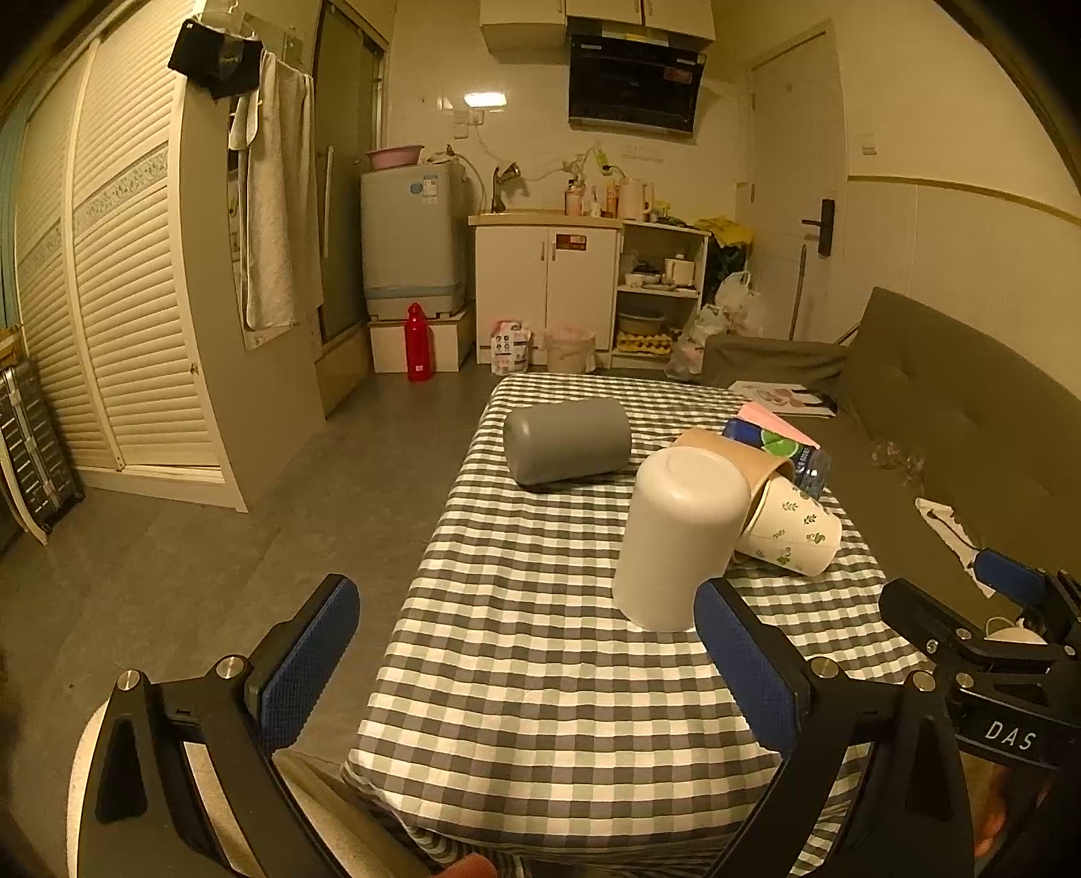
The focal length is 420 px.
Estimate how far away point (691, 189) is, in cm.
194.5
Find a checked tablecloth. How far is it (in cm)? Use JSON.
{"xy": [541, 676], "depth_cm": 21.4}
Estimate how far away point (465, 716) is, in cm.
19.0
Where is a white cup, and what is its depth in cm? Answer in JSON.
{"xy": [680, 534], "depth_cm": 20.2}
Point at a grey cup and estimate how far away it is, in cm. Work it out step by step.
Pixel: (568, 440)
Opposite edges: (505, 450), (630, 429)
Apparent size = sqrt((630 - 505)^2 + (450 - 429)^2) = 127 px
True size: about 11.2 cm
Depth = focal length * true size / apparent size = 420 * 11.2 / 127 = 37.0 cm
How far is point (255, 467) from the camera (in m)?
1.130
